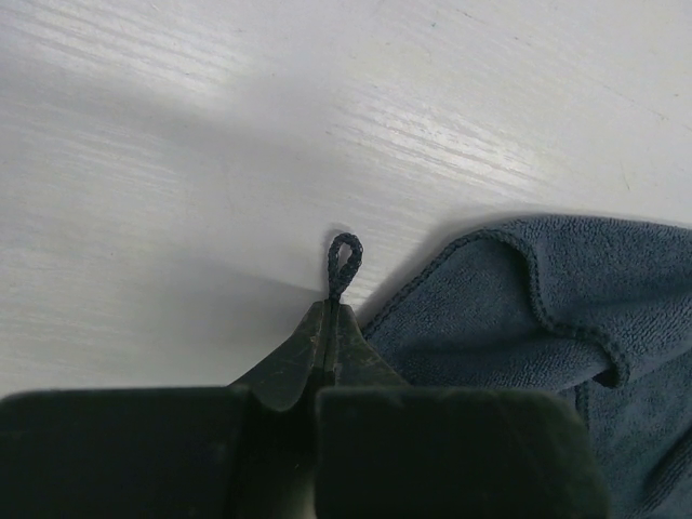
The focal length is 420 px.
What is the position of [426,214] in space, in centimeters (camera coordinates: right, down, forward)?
(2.7, -1.8, 14.7)

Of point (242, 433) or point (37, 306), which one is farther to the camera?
point (37, 306)

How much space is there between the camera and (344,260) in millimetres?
145

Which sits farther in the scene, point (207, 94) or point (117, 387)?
point (117, 387)

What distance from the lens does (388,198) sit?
142 mm

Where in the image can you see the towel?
(541,324)

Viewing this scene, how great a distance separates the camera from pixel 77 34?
0.356ft

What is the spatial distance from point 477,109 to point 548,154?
1.31 inches

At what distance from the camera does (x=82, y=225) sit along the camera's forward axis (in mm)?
123

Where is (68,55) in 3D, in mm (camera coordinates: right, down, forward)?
(-73, -55, 109)

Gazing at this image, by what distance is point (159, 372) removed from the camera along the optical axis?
0.467ft

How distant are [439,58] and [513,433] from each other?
0.127 metres

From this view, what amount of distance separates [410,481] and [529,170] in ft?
0.472

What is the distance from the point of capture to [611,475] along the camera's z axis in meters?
0.199

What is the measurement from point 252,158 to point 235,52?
0.029 meters

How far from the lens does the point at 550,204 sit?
0.157 meters

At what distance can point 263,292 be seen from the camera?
14.2 cm

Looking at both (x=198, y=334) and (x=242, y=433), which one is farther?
(x=198, y=334)
